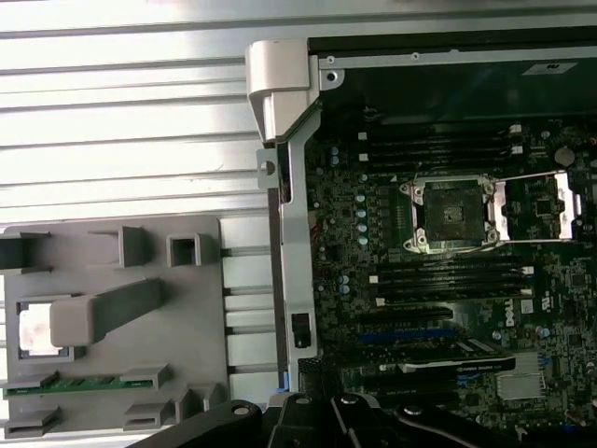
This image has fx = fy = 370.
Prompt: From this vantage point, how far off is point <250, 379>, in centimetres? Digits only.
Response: 37.4

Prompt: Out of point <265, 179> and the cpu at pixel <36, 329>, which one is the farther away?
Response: cpu at pixel <36, 329>

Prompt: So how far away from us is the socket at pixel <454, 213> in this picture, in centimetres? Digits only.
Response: 35.9

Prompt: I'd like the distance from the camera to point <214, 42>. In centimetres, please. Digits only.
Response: 38.6

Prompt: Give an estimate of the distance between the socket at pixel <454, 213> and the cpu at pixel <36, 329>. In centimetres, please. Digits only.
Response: 41.9

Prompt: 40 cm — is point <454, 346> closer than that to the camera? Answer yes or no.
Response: Yes

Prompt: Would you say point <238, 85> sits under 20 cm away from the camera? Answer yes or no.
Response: No

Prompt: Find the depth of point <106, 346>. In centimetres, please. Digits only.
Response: 36.8

